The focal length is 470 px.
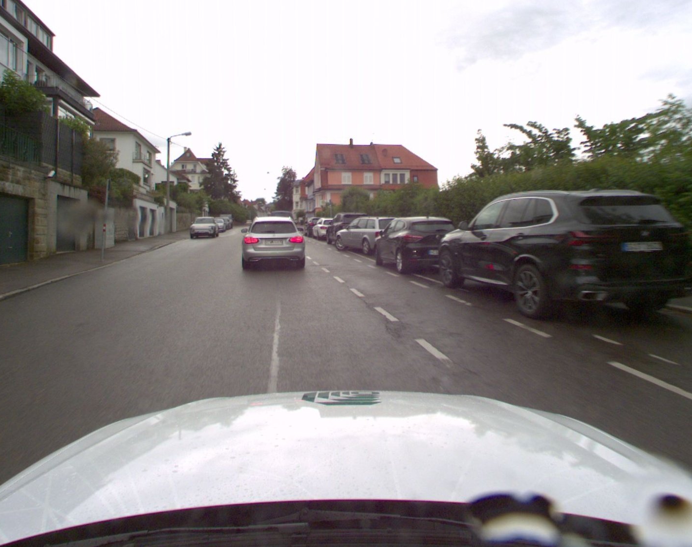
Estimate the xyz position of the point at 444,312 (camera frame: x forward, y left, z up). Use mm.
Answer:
(6864, -1398, -514)

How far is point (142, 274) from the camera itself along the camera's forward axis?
12.4 metres

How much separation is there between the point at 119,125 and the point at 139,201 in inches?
1034

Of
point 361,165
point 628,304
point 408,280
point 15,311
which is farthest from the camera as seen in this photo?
point 361,165

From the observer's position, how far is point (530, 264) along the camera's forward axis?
6.68 meters

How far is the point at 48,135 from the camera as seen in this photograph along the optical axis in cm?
1706

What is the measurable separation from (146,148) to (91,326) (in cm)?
5798

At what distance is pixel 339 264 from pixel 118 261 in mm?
8698

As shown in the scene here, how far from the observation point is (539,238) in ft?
21.2

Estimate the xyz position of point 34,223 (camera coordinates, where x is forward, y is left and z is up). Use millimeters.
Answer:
(15799, 10598, 1729)

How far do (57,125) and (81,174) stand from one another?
3.51 meters

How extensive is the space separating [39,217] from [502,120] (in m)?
18.0

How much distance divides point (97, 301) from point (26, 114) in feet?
39.6

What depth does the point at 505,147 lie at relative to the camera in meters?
17.7

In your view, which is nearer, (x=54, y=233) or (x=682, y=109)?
(x=682, y=109)

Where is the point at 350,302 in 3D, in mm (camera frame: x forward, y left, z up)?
(7677, -68, -416)

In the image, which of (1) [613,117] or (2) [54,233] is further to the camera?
(2) [54,233]

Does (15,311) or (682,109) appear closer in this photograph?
(15,311)

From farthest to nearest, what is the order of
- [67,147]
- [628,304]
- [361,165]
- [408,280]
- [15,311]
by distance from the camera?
[361,165] → [67,147] → [408,280] → [15,311] → [628,304]

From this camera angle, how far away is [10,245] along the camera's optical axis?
14.6m

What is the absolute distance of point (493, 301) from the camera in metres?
7.61

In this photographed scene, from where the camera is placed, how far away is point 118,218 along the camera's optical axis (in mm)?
24984

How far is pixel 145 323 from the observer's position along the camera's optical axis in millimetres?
6754
